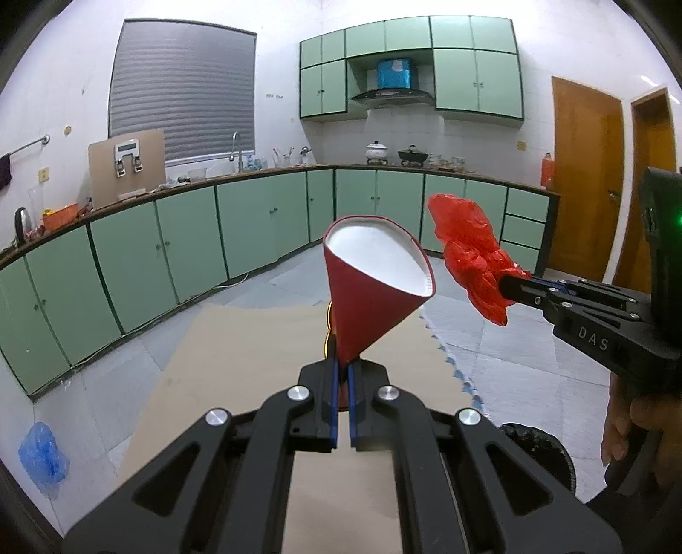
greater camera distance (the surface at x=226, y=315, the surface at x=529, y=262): the surface at x=529, y=262
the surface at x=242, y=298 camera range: 1.7 metres
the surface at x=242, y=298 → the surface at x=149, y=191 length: 1.0 metres
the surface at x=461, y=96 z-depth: 1.7 metres
